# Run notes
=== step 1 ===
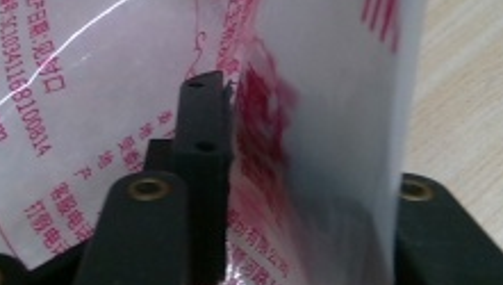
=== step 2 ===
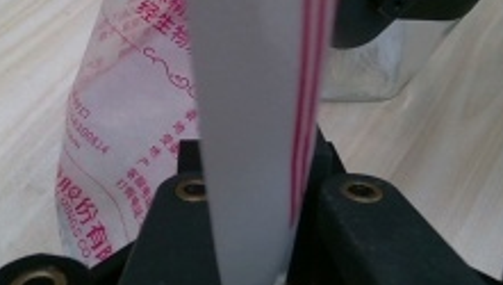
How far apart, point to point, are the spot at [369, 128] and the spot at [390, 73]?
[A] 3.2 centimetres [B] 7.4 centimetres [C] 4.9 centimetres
A
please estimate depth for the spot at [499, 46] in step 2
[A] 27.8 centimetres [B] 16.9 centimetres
A
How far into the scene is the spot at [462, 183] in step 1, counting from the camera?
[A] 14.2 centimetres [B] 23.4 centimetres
A
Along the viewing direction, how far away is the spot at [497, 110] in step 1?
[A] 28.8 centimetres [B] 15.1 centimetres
B
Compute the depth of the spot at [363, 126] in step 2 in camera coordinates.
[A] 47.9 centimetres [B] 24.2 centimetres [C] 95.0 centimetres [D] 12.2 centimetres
B
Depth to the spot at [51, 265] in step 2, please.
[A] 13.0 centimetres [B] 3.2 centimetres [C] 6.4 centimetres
C
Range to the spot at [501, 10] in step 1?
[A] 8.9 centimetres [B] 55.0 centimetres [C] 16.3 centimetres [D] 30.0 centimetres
C
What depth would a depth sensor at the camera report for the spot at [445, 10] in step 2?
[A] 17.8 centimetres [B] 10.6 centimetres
A
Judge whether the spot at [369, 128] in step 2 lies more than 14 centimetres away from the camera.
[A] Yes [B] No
A
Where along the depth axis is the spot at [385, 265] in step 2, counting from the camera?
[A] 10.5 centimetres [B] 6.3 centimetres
B
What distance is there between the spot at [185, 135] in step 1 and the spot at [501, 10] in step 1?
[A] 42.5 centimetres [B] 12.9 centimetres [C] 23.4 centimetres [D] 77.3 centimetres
B
